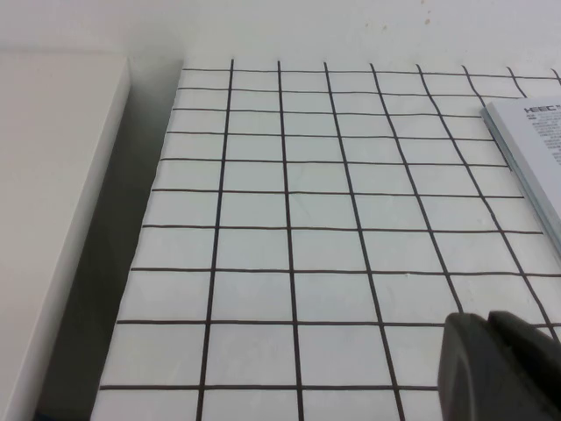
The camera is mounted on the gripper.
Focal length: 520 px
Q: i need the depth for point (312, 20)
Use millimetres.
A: 567 millimetres
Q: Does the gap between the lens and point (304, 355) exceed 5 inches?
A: yes
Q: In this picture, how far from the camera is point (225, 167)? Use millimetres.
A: 431 millimetres
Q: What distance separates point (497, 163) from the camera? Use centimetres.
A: 44.8 centimetres
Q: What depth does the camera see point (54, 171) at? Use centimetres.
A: 42.6 centimetres
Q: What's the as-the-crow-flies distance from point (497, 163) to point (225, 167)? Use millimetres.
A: 229 millimetres
